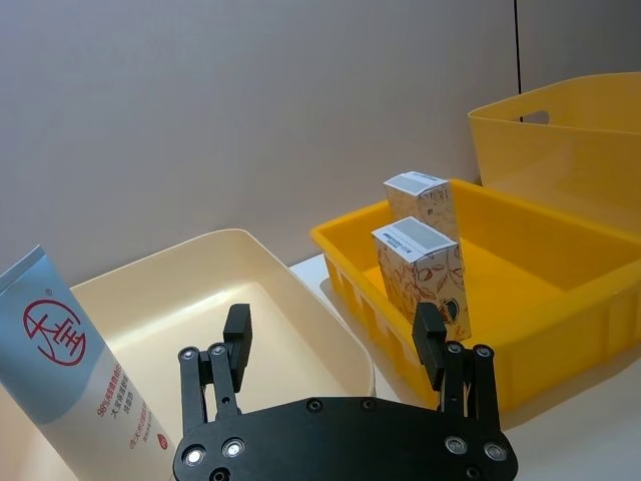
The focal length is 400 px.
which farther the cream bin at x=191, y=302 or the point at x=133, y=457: The cream bin at x=191, y=302
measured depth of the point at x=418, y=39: 48.8 cm
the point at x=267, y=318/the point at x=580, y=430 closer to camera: The point at x=580, y=430
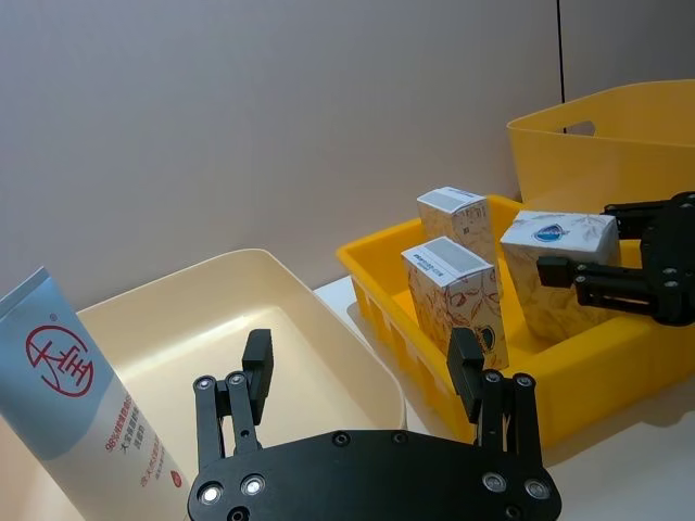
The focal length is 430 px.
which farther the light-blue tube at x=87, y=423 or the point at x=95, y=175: The point at x=95, y=175
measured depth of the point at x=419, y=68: 48.3 cm
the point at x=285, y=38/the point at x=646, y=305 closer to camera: The point at x=646, y=305
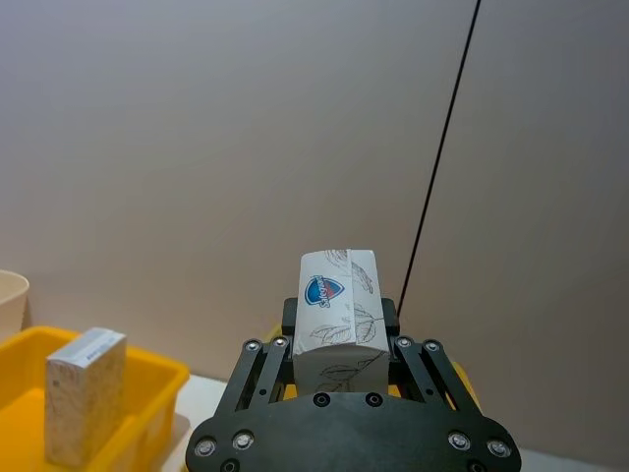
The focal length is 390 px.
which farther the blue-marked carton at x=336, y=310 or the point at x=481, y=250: The point at x=481, y=250
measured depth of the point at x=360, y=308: 14.7 cm
